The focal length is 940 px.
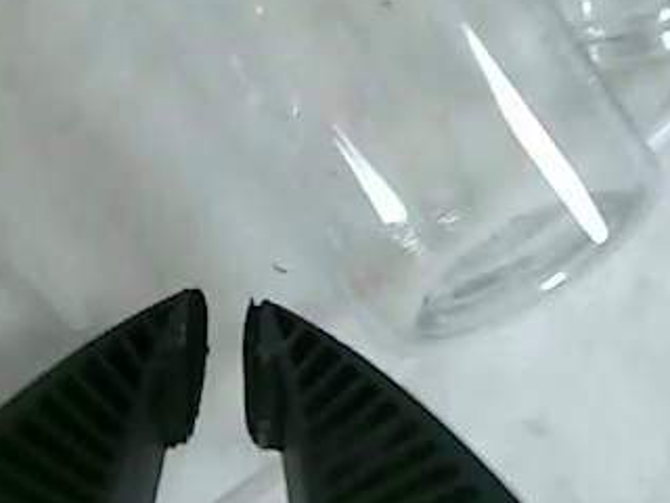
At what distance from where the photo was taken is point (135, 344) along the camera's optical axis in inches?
4.96

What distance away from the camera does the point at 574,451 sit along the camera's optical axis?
20.0 centimetres

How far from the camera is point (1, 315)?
155 mm

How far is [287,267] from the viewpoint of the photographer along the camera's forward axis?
0.564 ft

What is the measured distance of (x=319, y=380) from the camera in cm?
11.9

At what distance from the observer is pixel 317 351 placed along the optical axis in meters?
0.125

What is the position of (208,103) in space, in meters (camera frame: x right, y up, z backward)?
(-0.022, 0.026, -0.166)

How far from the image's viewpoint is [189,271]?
0.166 m

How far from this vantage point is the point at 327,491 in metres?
0.100

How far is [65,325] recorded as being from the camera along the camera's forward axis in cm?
15.9
